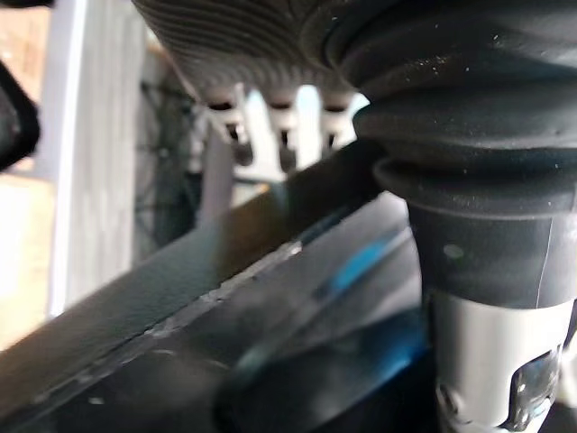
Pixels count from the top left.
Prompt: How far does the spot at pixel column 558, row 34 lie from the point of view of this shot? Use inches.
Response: 1.7 inches

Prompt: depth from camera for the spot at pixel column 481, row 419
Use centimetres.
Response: 7.9 centimetres

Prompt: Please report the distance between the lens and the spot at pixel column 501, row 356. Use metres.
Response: 0.070 metres

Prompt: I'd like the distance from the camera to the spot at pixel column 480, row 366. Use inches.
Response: 2.9 inches

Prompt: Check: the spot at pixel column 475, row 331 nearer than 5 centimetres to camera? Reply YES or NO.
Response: NO

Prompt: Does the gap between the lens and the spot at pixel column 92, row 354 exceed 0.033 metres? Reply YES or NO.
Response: YES

